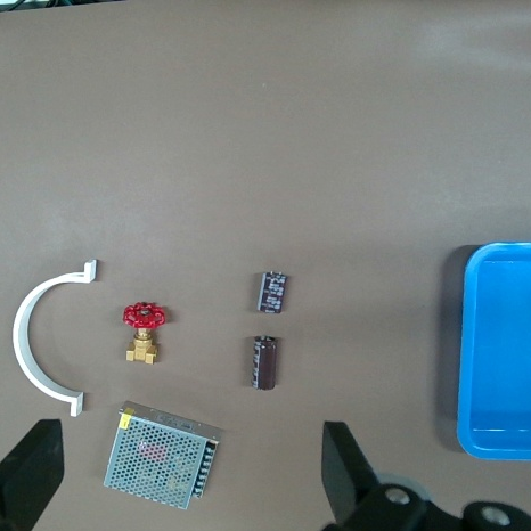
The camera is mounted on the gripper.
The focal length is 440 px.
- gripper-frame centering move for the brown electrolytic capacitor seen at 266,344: Right: 6.5 cm, down: 5.0 cm
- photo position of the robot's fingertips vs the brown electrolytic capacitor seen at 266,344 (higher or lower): Lower
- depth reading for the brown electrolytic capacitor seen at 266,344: 53.4 cm
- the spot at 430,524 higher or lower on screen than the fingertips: Lower
